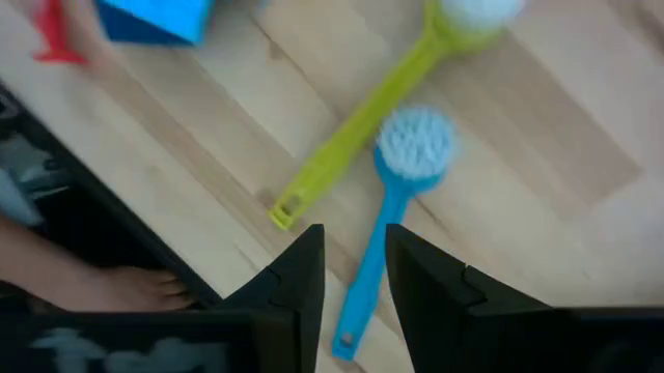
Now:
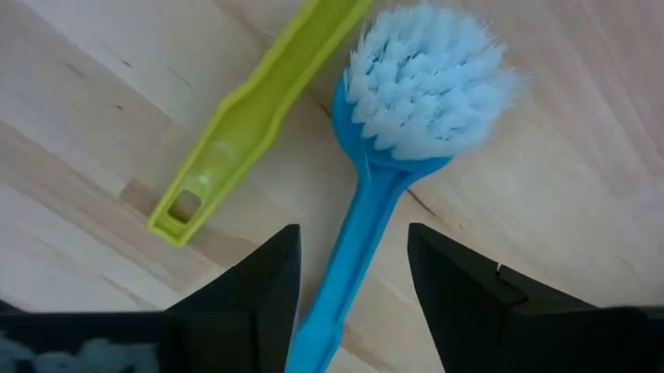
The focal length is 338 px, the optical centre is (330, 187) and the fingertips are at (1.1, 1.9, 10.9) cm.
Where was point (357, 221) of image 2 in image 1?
[384, 219]
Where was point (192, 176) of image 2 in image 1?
[297, 188]
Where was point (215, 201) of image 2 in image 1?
[307, 203]
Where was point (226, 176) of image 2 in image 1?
[315, 188]
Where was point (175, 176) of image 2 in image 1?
[288, 187]
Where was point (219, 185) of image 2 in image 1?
[311, 194]
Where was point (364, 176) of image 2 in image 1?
[387, 189]
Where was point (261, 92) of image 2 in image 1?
[338, 143]
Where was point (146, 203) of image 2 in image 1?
[270, 202]
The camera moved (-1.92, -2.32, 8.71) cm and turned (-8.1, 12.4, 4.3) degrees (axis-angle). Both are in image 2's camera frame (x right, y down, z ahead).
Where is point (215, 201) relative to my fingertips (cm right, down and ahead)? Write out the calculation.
Match in image 1: (307, 203)
Lens distortion: small
Corrected for the turn = (307, 203) rotated by (8.1, -12.4, -4.3) degrees = (230, 159)
Shift in y = 159 - 201 = -42 px
Pixels from centre = 159 - 187 = -28 px
Depth = (focal length × move down - pixels from centre × move ahead) / shift = (338 × (-2.32) - (-28) × 8.71) / (-42) = (-784.16 - (-243.88)) / (-42) = -540.28 / (-42) = 12.9 cm
Right of the camera = (x - centre x) × depth / focal length = (215 - 330) × 12.9 / 338 = -4.4 cm
Down from the camera = (y - centre y) × depth / focal length = (201 - 187) × 12.9 / 338 = 0.5 cm
Offset = (right, down, depth) - fingertips = (-4.4, 0.5, 12.9) - (1.1, 1.9, 10.9) = (-5.5, -1.4, 2.0) cm
Is that point where the fingertips would close? no
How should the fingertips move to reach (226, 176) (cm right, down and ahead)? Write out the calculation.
Match in image 1: (315, 188)
Lens distortion: small
Corrected for the turn = (315, 188) rotated by (8.1, -12.4, -4.3) degrees = (238, 143)
Shift in y = 143 - 176 = -33 px
Pixels from centre = 143 - 187 = -44 px
Depth = (focal length × move down - pixels from centre × move ahead) / shift = (338 × (-2.32) - (-44) × 8.71) / (-33) = (-784.16 - (-383.24)) / (-33) = -400.92 / (-33) = 12.1 cm
Right of the camera = (x - centre x) × depth / focal length = (226 - 330) × 12.1 / 338 = -3.7 cm
Down from the camera = (y - centre y) × depth / focal length = (176 - 187) × 12.1 / 338 = -0.4 cm
Offset = (right, down, depth) - fingertips = (-3.7, -0.4, 12.1) - (1.1, 1.9, 10.9) = (-4.8, -2.3, 1.2) cm
Is that point where the fingertips would close? no
